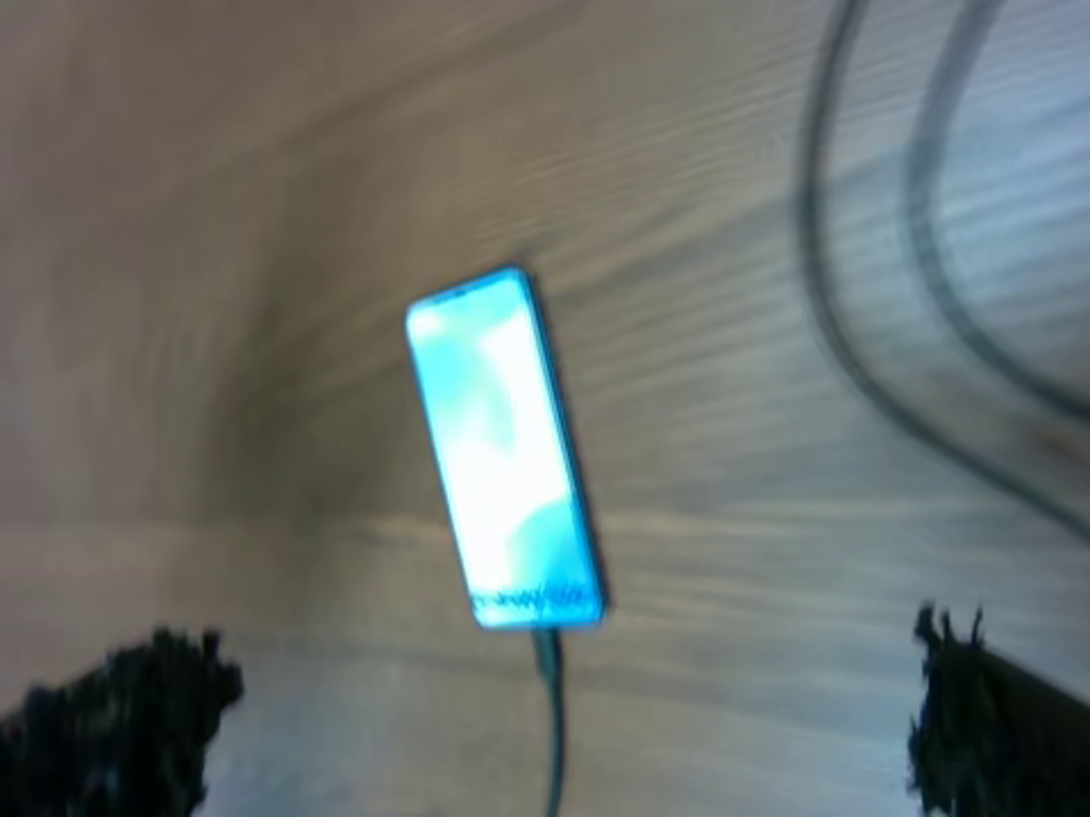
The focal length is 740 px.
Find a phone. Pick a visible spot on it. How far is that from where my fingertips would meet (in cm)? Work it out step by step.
Where the fingertips would meet: pixel (575, 675), depth ≈ 9.5 cm
Phone: pixel (475, 325), depth ≈ 33.3 cm
Forward = object depth - fingertip depth = 33.3 - 9.5 = 23.8 cm
Right of the fingertips ≈ -4.6 cm
Down from the fingertips ≈ -7.1 cm
Total distance = √(forward² + right² + down²) = √(23.8² + (-4.6)² + (-7.1)²) = 25.3 cm
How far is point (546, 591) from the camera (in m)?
0.33
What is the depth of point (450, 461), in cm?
35.2
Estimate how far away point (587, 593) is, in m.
0.32
